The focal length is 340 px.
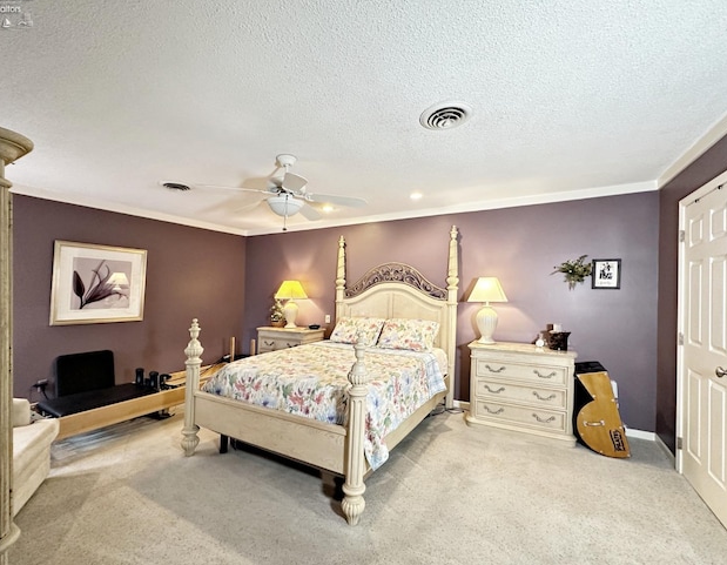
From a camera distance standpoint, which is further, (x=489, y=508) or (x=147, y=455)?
(x=147, y=455)

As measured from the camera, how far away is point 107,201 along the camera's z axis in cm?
415

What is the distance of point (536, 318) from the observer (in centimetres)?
376

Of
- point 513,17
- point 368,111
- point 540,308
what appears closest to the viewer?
point 513,17

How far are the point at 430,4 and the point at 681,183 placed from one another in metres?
2.80

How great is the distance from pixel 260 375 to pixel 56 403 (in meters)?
2.07

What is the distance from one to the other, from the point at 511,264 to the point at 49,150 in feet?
14.5

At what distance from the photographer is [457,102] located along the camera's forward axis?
6.27ft

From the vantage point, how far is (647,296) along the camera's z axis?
3.30 metres

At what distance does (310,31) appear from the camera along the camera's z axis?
1422 millimetres

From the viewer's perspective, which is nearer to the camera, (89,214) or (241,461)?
(241,461)

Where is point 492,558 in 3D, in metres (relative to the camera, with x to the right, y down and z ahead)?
(0.69, 1.47, 1.81)

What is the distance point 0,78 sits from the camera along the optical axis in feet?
5.72

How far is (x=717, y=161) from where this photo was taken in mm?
2247

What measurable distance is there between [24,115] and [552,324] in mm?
4663

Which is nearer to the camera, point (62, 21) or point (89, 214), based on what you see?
point (62, 21)

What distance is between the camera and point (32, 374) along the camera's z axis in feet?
11.9

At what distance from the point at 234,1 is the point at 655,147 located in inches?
115

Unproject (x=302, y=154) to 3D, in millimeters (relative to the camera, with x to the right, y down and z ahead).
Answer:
(-476, -1002, 2663)

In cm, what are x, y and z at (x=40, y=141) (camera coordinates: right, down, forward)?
(-234, -102, 248)

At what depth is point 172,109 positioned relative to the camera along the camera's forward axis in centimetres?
204

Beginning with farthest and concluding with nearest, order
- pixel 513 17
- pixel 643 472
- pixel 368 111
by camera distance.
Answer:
pixel 643 472
pixel 368 111
pixel 513 17

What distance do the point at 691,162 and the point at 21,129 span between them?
15.7 ft
